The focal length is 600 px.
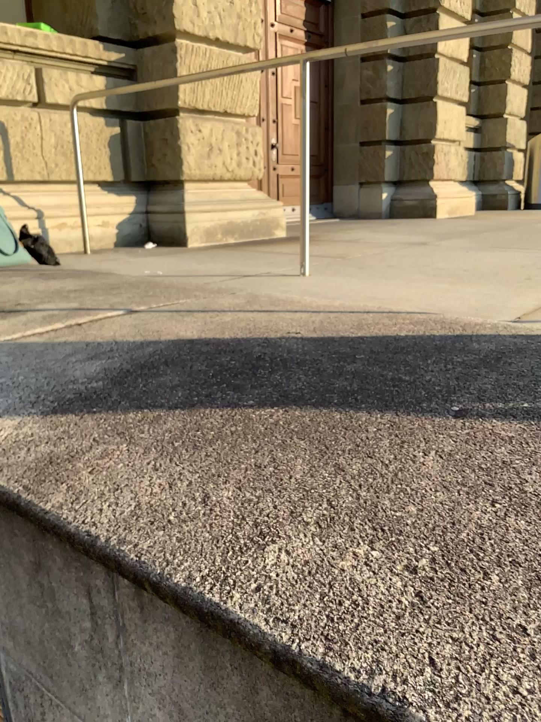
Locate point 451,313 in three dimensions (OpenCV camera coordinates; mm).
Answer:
(606, -133, 2014)

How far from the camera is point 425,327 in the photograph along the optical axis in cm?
173

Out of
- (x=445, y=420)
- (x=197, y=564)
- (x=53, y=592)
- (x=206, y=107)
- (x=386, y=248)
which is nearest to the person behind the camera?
(x=197, y=564)

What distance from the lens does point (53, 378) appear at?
1.27 m

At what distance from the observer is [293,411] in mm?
1044

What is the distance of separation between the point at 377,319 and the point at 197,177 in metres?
3.27

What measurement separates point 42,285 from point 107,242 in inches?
80.4

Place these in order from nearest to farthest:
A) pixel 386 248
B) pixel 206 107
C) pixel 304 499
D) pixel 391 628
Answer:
1. pixel 391 628
2. pixel 304 499
3. pixel 386 248
4. pixel 206 107

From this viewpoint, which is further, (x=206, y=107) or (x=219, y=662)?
(x=206, y=107)

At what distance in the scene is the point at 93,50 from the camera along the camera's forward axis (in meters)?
4.27

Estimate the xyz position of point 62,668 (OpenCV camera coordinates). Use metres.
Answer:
(-0.40, 0.60, 1.15)

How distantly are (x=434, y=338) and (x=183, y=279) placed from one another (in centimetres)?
142

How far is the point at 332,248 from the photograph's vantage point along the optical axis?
3.73m

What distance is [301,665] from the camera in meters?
0.55

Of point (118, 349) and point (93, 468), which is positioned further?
point (118, 349)

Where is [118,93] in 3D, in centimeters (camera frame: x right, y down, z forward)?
(-113, -194, 451)

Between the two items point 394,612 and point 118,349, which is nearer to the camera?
point 394,612

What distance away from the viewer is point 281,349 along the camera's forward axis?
4.70 ft

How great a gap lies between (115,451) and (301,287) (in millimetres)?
1641

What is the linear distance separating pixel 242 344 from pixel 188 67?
12.3 feet

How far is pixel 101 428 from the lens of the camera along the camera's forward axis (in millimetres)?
1011

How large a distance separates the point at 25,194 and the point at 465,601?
407cm

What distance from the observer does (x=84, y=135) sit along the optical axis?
170 inches
